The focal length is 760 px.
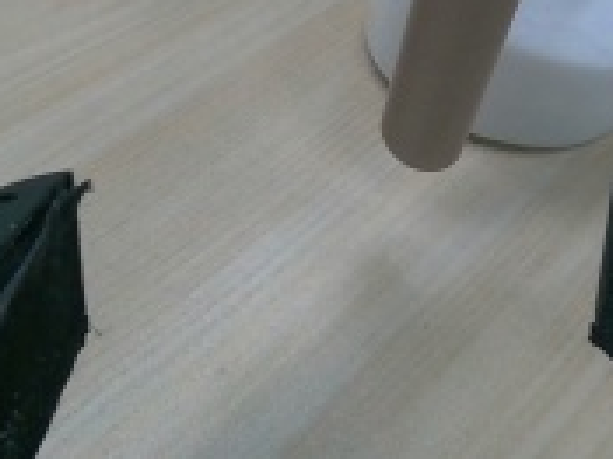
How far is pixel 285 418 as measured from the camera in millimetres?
149

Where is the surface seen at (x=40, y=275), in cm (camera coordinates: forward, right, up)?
(8.4, -3.0, -0.5)

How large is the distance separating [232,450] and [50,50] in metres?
0.12

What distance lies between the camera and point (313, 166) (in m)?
0.18

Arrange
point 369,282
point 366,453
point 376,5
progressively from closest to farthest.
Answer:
point 366,453 < point 369,282 < point 376,5

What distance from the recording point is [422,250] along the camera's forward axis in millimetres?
174

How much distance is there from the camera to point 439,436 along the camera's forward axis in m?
0.15

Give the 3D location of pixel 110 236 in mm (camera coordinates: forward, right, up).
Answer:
(169, -44, -1)

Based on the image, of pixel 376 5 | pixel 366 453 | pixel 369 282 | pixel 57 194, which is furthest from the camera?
pixel 376 5

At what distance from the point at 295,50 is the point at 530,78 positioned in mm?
67

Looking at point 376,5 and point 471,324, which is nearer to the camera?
point 471,324

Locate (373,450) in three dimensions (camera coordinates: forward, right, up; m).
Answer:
(0.147, 0.012, -0.041)

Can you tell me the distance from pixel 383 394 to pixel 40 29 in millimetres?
135

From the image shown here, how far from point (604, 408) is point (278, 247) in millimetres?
74

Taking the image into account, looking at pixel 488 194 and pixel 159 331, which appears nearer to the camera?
pixel 159 331

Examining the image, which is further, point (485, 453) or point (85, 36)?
point (85, 36)

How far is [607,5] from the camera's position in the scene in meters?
0.16

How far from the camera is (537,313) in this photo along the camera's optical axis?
167 mm

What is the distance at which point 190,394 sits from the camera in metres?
0.15

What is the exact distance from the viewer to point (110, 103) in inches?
7.51

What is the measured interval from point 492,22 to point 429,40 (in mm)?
12

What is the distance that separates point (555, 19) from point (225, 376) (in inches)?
3.97

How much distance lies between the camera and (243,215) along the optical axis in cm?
17.5
